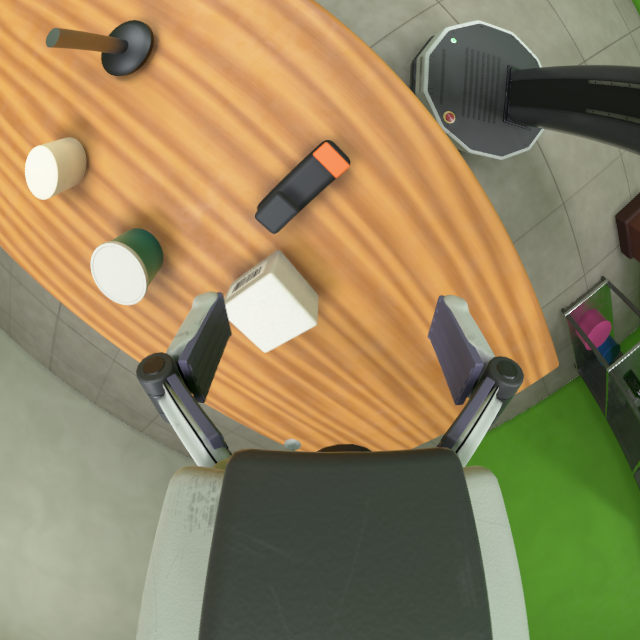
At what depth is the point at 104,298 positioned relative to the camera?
1.862 feet

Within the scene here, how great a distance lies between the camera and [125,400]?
2320mm

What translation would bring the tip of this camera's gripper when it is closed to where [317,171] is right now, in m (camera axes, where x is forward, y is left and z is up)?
(0.257, 0.009, 0.209)

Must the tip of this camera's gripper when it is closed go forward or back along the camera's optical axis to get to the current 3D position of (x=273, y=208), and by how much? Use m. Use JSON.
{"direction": "forward", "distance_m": 0.265}

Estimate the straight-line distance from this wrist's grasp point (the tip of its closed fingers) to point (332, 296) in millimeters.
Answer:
426

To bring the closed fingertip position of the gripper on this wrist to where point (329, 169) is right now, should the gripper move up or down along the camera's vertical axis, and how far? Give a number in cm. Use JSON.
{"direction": "up", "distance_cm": 20.8}

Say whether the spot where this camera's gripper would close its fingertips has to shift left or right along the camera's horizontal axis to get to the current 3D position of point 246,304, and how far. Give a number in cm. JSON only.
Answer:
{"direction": "left", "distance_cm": 12.1}

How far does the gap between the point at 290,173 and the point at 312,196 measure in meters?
0.05

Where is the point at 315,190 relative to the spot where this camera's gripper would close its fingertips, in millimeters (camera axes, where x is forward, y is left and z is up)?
(275, 12, 187)

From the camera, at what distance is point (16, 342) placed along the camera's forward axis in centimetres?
194.9

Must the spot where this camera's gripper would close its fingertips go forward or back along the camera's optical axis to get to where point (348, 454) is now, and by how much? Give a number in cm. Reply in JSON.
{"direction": "back", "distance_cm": 10.1}

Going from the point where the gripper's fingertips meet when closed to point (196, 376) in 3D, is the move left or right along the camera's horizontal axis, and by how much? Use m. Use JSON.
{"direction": "left", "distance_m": 0.050}

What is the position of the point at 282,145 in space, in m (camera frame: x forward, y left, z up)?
(0.394, 0.056, 0.261)

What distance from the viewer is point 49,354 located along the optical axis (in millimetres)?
2010

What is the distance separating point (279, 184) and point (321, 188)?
63mm

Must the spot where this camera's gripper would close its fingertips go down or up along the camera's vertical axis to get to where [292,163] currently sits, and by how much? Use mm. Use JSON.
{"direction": "up", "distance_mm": 235}

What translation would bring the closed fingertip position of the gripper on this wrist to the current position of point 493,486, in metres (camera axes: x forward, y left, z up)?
(-0.089, -0.030, -0.037)

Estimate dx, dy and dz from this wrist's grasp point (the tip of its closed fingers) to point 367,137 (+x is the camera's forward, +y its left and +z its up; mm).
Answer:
(248, -65, 267)

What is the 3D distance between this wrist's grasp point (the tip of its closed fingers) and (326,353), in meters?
0.52

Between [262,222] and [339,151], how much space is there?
152 millimetres
